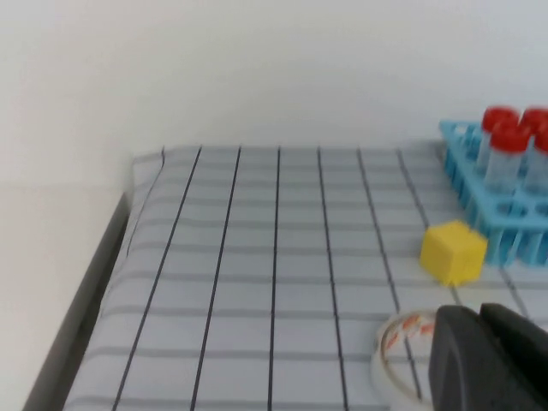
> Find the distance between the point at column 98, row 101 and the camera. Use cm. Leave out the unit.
64.3
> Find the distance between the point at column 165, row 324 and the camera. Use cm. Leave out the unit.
39.4
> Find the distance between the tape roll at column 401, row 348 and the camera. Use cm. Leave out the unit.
37.1
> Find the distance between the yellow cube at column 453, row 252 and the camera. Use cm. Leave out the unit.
41.0
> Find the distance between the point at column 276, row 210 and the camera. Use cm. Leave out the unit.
53.7
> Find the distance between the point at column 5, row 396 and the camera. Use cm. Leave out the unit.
42.1
